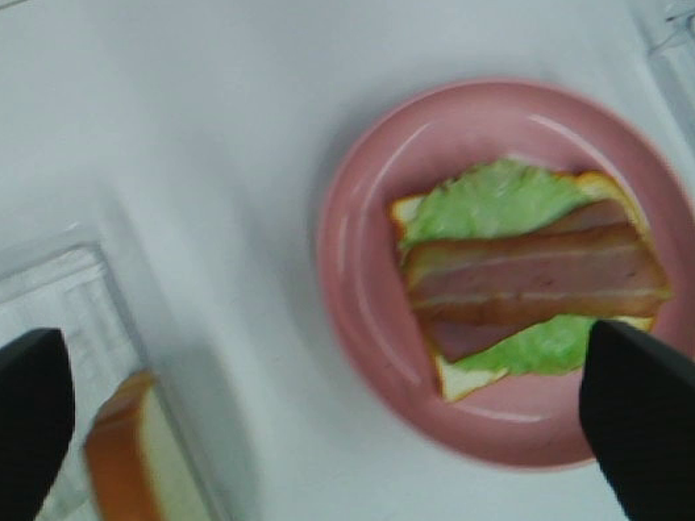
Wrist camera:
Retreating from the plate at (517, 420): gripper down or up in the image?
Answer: up
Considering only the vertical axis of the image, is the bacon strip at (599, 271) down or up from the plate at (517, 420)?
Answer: up
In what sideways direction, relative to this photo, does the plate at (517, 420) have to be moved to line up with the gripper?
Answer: left
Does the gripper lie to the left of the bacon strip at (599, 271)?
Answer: yep
